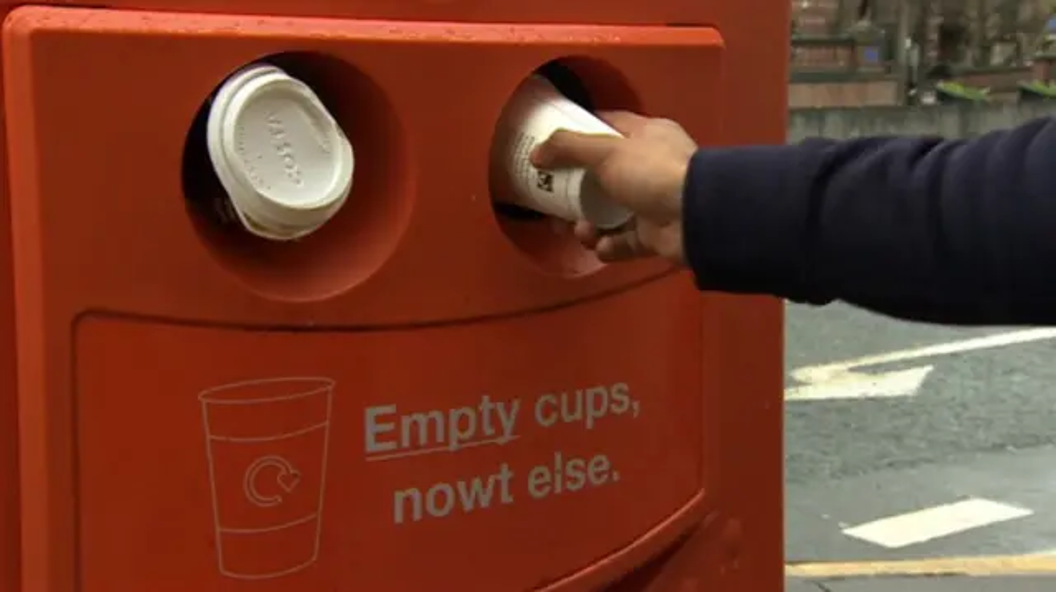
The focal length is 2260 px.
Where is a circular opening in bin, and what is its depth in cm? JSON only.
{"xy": [345, 228], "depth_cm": 129.8}
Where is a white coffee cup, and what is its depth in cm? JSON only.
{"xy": [278, 154], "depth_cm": 120.7}
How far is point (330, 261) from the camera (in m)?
1.284
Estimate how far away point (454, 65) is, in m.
1.277
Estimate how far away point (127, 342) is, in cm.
119.3
